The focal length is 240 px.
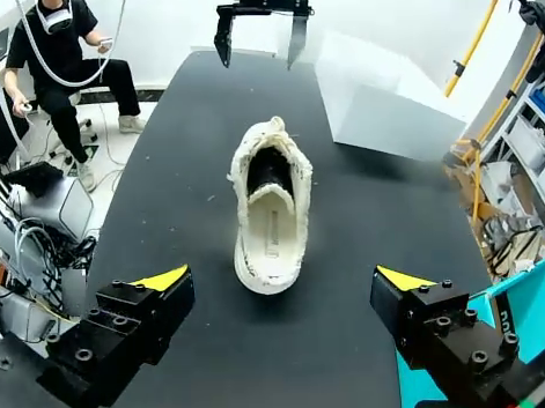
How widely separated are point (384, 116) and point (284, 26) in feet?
4.275

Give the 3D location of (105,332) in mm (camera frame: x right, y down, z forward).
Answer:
(-51, 40, 54)

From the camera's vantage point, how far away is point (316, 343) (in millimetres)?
247

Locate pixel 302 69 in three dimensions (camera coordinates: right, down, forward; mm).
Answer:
(88, -406, 659)

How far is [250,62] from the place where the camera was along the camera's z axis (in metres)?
0.629

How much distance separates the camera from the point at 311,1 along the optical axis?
3.605ft

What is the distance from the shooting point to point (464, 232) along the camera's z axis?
0.388m

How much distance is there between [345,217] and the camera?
1.188 feet

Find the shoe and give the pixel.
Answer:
[271, 212]

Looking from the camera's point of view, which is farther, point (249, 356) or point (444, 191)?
point (444, 191)

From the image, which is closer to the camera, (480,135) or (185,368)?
(185,368)

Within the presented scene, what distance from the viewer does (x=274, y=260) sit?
272 mm

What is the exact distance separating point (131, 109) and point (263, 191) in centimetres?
144.8

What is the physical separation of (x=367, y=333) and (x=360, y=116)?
0.365 meters

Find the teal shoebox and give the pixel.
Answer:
(515, 317)

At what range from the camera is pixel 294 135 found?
455 mm

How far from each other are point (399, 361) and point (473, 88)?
2.345 m

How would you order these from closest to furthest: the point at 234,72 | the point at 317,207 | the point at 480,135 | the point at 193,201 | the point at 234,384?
the point at 234,384 → the point at 193,201 → the point at 317,207 → the point at 234,72 → the point at 480,135

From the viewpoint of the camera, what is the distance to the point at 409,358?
6.9 cm
